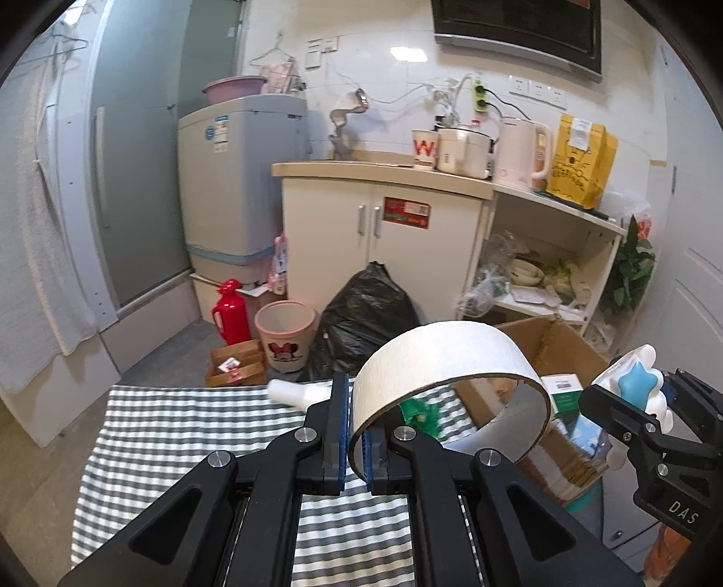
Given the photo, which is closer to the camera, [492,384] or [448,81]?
[492,384]

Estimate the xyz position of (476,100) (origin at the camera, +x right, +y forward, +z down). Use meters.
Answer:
(0.501, 0.791, -0.835)

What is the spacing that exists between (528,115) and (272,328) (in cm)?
139.0

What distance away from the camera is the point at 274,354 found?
105.6cm

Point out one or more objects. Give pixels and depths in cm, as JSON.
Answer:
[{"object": "white tape roll", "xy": [445, 366], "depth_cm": 7.7}, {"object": "cardboard box", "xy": [556, 348], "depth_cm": 42.6}, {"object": "white tube", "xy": [296, 392], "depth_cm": 36.6}, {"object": "checked cloth", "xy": [181, 429], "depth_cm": 31.5}]

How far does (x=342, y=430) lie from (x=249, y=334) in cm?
113.3

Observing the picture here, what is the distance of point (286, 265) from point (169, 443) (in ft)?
2.90

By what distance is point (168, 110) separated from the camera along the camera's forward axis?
32.09 inches

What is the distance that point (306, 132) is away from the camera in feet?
3.53

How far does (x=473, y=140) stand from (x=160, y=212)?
1288mm

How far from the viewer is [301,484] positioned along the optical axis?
0.211ft

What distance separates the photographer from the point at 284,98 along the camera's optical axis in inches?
33.87

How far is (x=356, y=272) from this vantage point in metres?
0.97

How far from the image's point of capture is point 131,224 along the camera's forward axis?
0.89 metres

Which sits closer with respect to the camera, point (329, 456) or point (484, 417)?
point (329, 456)

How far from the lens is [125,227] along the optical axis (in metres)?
0.87

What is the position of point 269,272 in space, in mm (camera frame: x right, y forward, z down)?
(-348, 1162, -159)

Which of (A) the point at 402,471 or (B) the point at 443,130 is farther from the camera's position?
(B) the point at 443,130
